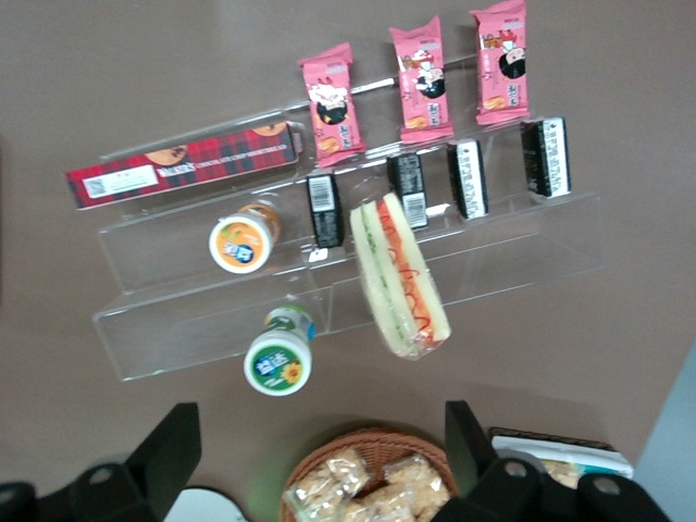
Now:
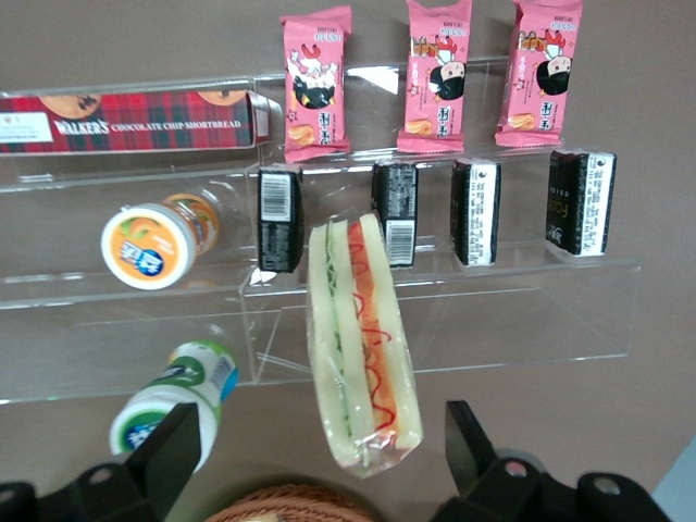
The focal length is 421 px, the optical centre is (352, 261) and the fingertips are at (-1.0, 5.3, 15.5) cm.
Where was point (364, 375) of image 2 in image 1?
[405, 299]
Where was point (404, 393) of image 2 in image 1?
[434, 305]
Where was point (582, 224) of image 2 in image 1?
[548, 173]
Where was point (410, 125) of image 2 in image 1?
[409, 122]
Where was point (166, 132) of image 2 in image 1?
[235, 161]
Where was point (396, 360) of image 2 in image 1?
[425, 286]
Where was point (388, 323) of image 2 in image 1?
[416, 263]
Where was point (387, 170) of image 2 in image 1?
[397, 159]
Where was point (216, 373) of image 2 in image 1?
[301, 324]
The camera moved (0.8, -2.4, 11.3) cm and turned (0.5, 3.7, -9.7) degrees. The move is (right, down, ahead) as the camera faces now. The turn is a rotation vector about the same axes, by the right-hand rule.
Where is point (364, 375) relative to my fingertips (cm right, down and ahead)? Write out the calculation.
Same point in image 1: (405, 299)
Lens distortion: small
Without the rotation = (405, 299) rotated by (-0.5, -3.7, 9.7) degrees = (370, 309)
Parallax in y = 309 - 375 = -66 px
Pixels from centre = 309 - 261 = 48 px
Depth = (focal length * move down - pixels from centre * move ahead) / parallax = (421 * (-2.4) - 48 * 11.3) / (-66) = (-1010.4 - 542.4) / (-66) = -1552.8 / (-66) = 23.5 cm
Right of the camera = (x - centre x) * depth / focal length = (364 - 352) * 23.5 / 421 = 0.7 cm
Down from the camera = (y - centre y) * depth / focal length = (375 - 261) * 23.5 / 421 = 6.4 cm
From the fingertips = (right, down, depth) - fingertips = (0.7, 6.4, 23.5) - (-1.0, 5.3, 15.5) = (1.7, 1.1, 8.0) cm
Would the fingertips close on that exact spot? no
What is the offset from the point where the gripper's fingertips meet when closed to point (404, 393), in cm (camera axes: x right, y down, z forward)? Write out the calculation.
Same point in image 1: (434, 305)
Lens distortion: small
Without the rotation = (434, 305) rotated by (-0.5, -3.7, 9.7) degrees = (398, 319)
Parallax in y = 319 - 393 = -74 px
Pixels from centre = 319 - 261 = 58 px
Depth = (focal length * move down - pixels from centre * move ahead) / parallax = (421 * (-2.4) - 58 * 11.3) / (-74) = (-1010.4 - 655.4) / (-74) = -1665.8 / (-74) = 22.5 cm
Right of the camera = (x - centre x) * depth / focal length = (404 - 352) * 22.5 / 421 = 2.8 cm
Down from the camera = (y - centre y) * depth / focal length = (393 - 261) * 22.5 / 421 = 7.1 cm
From the fingertips = (right, down, depth) - fingertips = (2.8, 7.1, 22.5) - (-1.0, 5.3, 15.5) = (3.8, 1.8, 7.0) cm
Would the fingertips close on that exact spot? no
